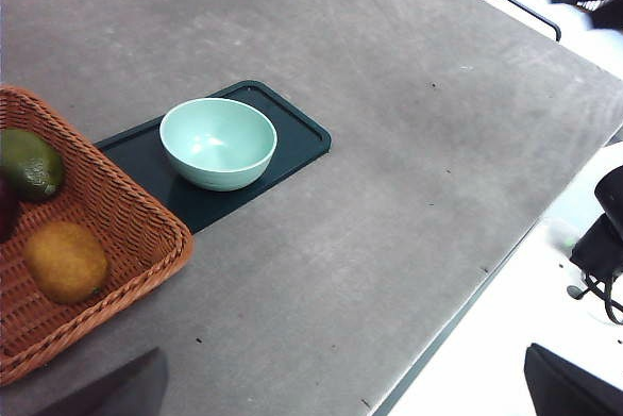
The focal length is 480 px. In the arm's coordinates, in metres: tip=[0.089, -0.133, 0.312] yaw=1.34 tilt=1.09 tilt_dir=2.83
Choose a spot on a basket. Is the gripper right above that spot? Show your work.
Basket: at (147, 243)
Going straight down, the gripper lands: below the picture
Error right in the picture ≈ -0.149 m
Error up in the picture ≈ 0.234 m
Picture right, in the arm's axes = (cos(yaw), sin(yaw)) = (cos(1.34), sin(1.34)) = (0.229, 0.973)
Picture up, in the arm's axes = (-sin(yaw), cos(yaw)) = (-0.973, 0.229)
Move = error right × picture right + error up × picture up = -0.149 × (0.229, 0.973) + 0.234 × (-0.973, 0.229) = (-0.262, -0.091) m
Target = tip + move = (0.089, -0.133) + (-0.262, -0.091) = (-0.173, -0.224) m
Distance to move = √((-0.262)² + (-0.091)²) = 0.277 m
Lined up (within 0.02 m)? 0.277 ≥ 0.02, so no
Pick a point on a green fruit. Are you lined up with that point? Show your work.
Green fruit: at (32, 167)
Going straight down, the gripper lands: below the picture
Error right in the picture ≈ -0.257 m
Error up in the picture ≈ 0.284 m
Picture right, in the arm's axes = (cos(yaw), sin(yaw)) = (cos(1.34), sin(1.34)) = (0.229, 0.973)
Picture up, in the arm's axes = (-sin(yaw), cos(yaw)) = (-0.973, 0.229)
Move = error right × picture right + error up × picture up = -0.257 × (0.229, 0.973) + 0.284 × (-0.973, 0.229) = (-0.335, -0.185) m
Target = tip + move = (0.089, -0.133) + (-0.335, -0.185) = (-0.246, -0.318) m
Distance to move = √((-0.335)² + (-0.185)²) = 0.383 m
Lined up (within 0.02 m)? 0.383 ≥ 0.02, so no
